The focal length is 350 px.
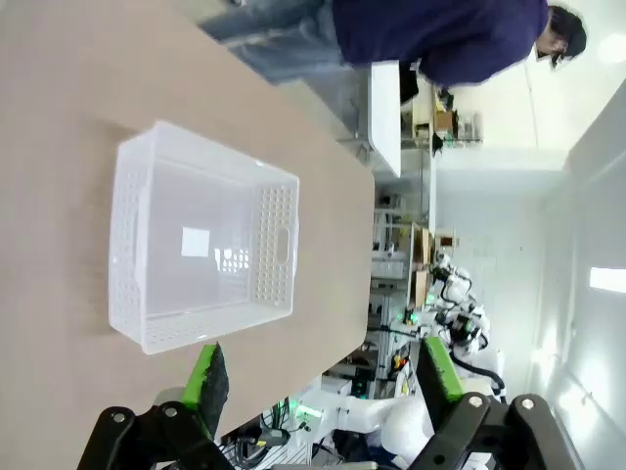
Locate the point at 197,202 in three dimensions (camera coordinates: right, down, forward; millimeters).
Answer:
(-149, -49, 441)

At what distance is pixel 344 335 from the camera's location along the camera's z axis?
96.8 cm

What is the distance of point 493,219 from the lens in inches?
167.44

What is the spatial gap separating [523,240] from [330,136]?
4253 millimetres

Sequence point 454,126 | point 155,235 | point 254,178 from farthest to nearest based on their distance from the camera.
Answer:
point 454,126 → point 254,178 → point 155,235

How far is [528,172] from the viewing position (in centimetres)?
364.6

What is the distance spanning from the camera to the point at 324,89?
94.68 inches

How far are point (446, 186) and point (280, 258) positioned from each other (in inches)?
171.62

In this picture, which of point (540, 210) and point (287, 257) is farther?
point (540, 210)

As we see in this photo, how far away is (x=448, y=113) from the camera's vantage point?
10.823 feet

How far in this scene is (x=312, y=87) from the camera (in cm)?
222.3

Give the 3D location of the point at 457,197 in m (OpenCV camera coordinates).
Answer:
(1.932, -0.570, 4.452)

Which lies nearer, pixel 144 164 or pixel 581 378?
pixel 144 164

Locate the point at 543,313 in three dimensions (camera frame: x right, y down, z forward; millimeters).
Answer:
(2987, 954, 3851)

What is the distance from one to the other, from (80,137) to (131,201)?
86mm

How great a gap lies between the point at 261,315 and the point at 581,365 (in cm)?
375.4

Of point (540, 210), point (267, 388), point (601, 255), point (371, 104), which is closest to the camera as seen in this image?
point (267, 388)

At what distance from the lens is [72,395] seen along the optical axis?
0.891ft

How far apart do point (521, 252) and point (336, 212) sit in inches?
165.19

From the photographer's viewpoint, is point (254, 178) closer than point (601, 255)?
Yes

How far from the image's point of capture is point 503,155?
3695mm

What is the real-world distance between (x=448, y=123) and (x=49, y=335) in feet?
12.090

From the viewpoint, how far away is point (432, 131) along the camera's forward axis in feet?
10.735
